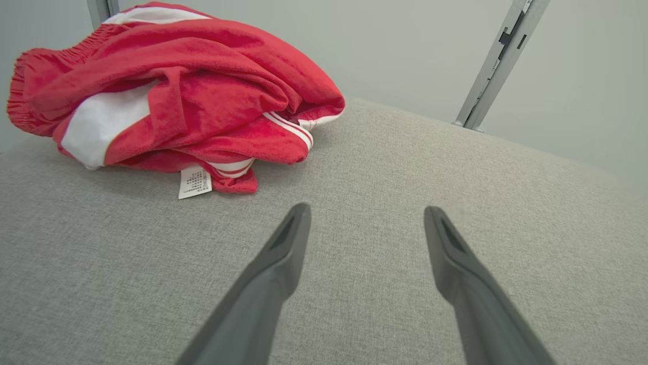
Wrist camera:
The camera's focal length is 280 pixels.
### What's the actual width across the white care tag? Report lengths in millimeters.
26 millimeters.

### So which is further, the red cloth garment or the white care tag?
The white care tag.

